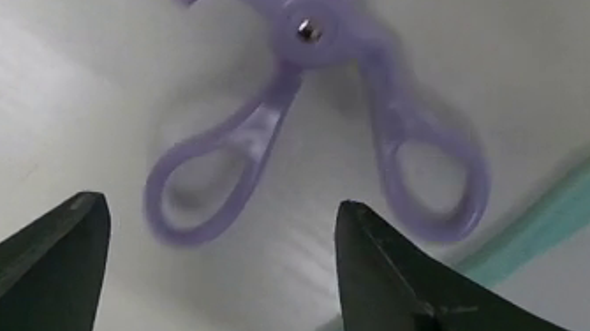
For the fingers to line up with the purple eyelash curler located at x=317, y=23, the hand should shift 2.3 cm to the right.
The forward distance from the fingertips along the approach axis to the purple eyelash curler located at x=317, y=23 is 4.0 cm.
